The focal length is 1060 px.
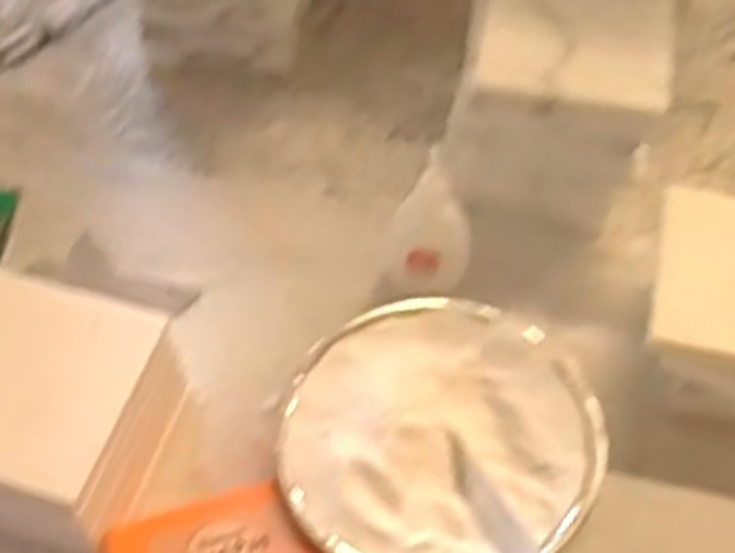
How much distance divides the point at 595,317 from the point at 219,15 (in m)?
0.304

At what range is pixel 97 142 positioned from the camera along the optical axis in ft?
2.209

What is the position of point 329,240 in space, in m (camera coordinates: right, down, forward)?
(-0.023, -0.021, 0.626)

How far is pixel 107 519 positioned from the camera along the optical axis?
19.13 inches

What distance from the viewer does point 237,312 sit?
589 millimetres

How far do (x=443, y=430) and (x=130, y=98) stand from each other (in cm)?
33.9

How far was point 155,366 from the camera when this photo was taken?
0.496 metres

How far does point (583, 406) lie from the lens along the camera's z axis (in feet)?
1.671

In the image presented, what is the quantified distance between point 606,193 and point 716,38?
0.741 ft

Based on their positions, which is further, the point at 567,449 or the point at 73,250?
the point at 73,250

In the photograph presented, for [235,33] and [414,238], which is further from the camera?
[235,33]

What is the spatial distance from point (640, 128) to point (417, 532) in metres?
0.239

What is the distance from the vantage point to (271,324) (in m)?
0.585

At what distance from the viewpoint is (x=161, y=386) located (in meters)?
0.507

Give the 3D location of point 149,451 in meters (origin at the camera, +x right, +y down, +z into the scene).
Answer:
(-0.106, 0.085, 0.515)

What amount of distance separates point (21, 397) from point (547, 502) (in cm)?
24.6

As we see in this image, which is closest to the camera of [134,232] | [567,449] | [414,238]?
[567,449]

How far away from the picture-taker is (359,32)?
75.7 centimetres

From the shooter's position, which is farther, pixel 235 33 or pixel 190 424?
pixel 235 33

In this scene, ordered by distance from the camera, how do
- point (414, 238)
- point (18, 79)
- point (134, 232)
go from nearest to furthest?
point (414, 238) → point (134, 232) → point (18, 79)

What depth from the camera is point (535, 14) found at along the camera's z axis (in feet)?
1.911

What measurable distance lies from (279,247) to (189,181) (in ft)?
0.262

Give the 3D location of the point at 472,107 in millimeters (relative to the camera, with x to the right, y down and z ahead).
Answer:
(55, -88, 555)
